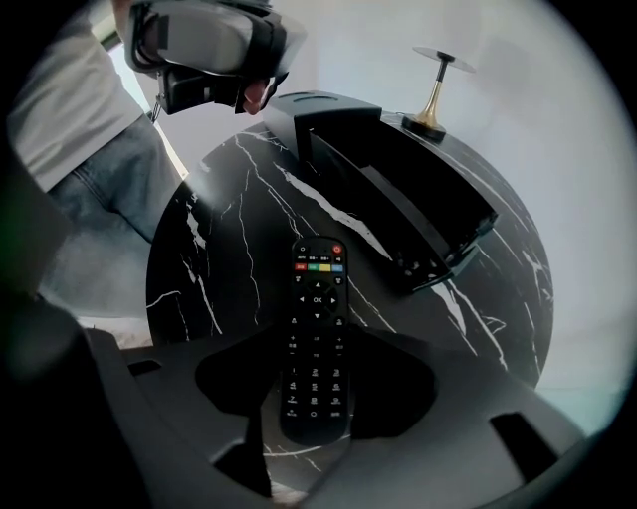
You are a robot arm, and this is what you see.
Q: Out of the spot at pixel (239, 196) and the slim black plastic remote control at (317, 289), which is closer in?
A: slim black plastic remote control at (317, 289)
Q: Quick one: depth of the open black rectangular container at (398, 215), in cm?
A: 10.4
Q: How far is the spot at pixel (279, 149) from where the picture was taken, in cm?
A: 23.7
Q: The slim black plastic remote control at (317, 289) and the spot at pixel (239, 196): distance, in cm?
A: 16.7
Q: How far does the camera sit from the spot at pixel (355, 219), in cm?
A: 15.7
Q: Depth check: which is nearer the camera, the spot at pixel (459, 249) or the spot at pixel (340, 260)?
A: spot at pixel (340, 260)
